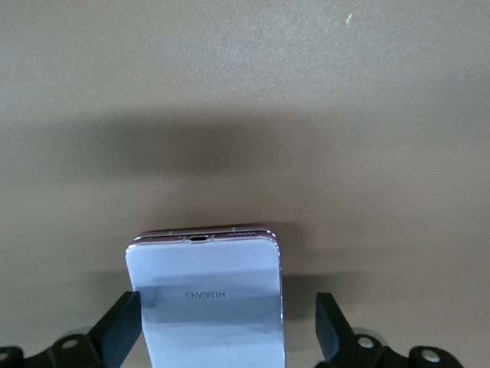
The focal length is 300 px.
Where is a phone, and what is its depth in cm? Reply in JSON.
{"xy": [208, 283], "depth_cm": 14.6}
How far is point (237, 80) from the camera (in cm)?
13.2
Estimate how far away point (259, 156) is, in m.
0.143
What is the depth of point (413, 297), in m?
0.166
